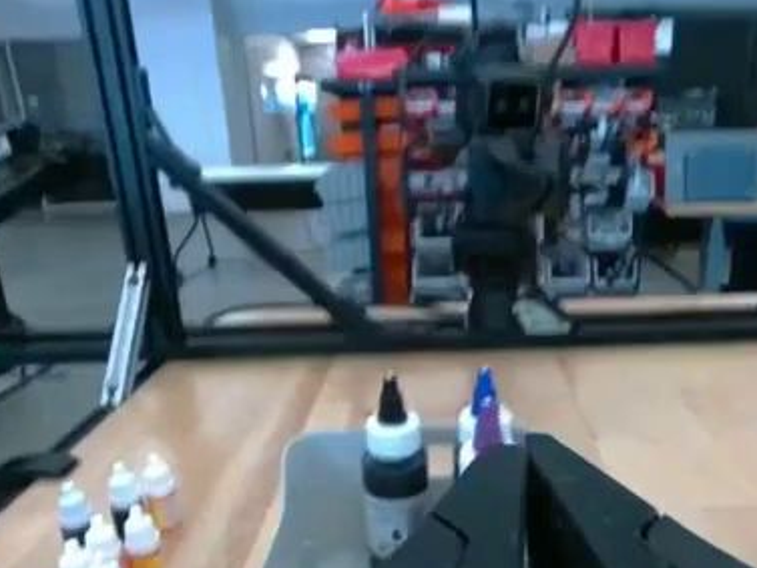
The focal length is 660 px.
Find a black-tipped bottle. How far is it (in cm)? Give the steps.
Location: (396, 462)
Endpoints: (364, 467), (426, 467)
Apparent size = 426 - 364 = 62 px
True size ~ 3.1 cm
Depth = focal length * true size / apparent size = 660 * 3.1 / 62 = 33.0 cm
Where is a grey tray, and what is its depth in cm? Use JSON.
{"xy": [316, 562], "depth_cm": 35.4}
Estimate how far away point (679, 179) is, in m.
2.125
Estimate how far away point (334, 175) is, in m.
2.639
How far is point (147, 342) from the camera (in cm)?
68.6
